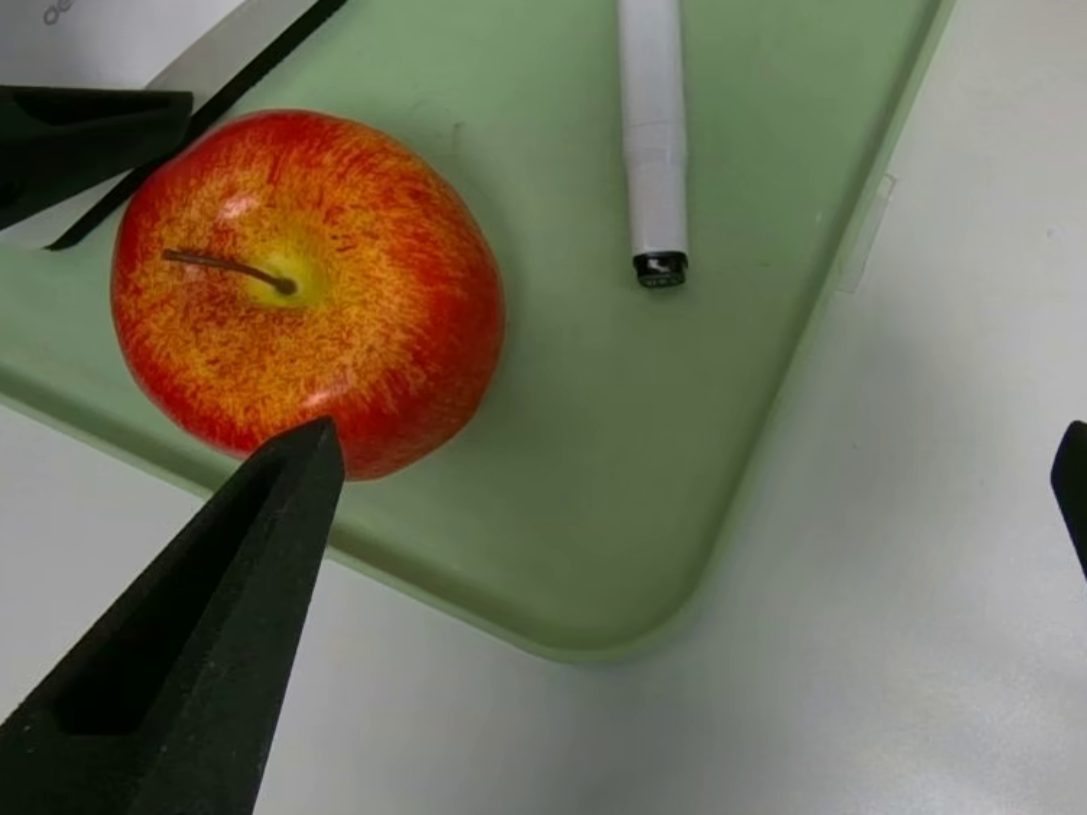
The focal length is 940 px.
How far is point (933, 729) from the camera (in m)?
0.220
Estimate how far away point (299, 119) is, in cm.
18.5
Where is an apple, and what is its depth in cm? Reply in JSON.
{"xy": [307, 283], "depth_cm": 18.6}
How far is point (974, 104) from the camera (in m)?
0.227
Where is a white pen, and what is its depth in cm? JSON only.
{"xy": [654, 59], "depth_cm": 22.5}
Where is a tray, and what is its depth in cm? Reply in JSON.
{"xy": [551, 526], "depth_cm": 23.8}
